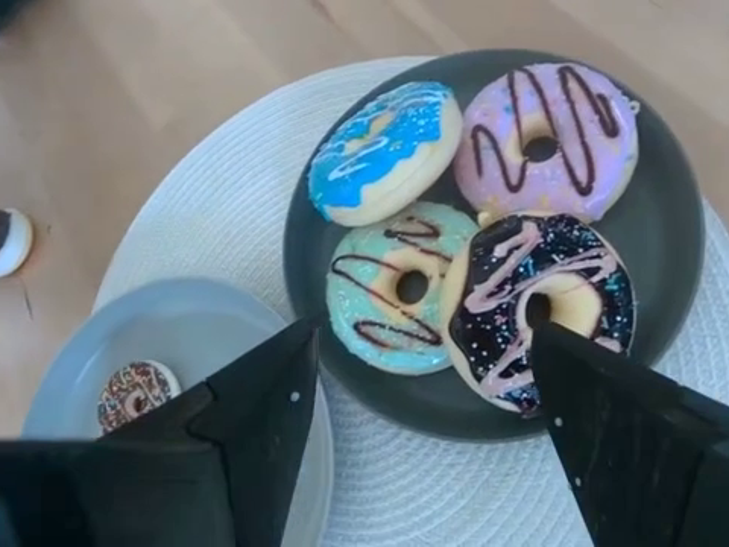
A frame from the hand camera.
Looking at the gripper camera image, is the blue sprinkled donut at pixel 383,158 narrower than 2 inches? (yes/no)
Answer:
no
right or left: where does the blue sprinkled donut at pixel 383,158 have to go to get to the pink donut at pixel 558,101?
Answer:
right
